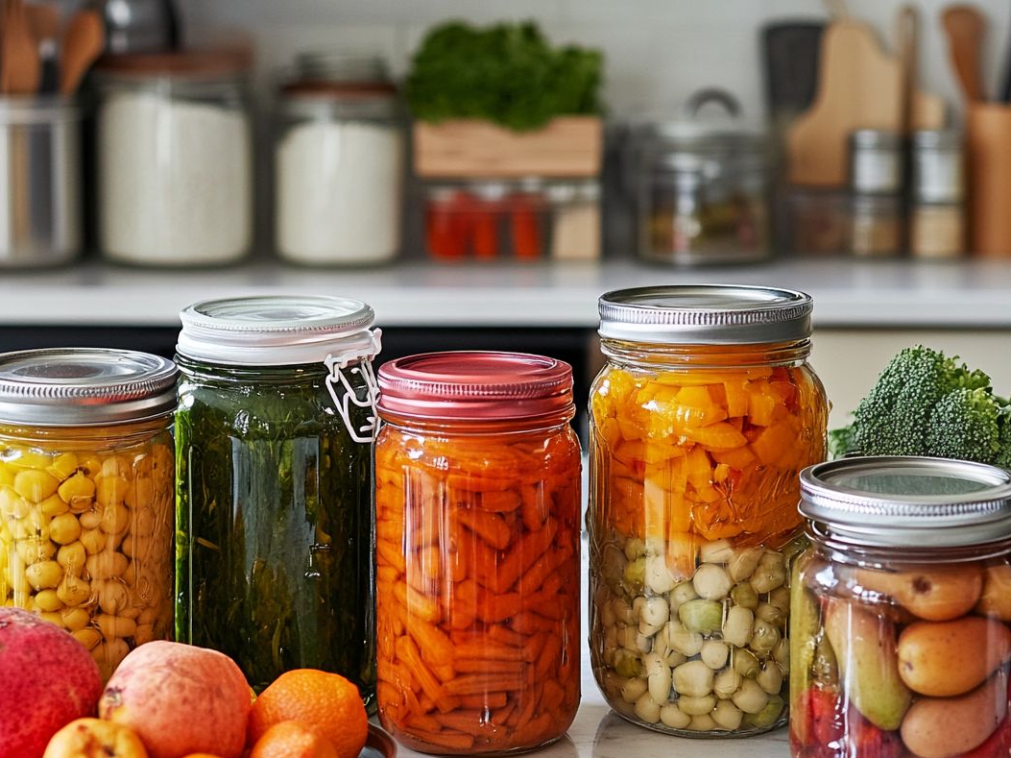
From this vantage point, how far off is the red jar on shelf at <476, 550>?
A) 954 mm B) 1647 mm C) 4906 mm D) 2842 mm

A)

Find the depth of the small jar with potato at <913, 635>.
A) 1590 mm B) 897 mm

B)

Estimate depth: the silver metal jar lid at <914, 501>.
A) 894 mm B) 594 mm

A)

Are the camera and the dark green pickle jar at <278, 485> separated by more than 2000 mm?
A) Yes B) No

B)

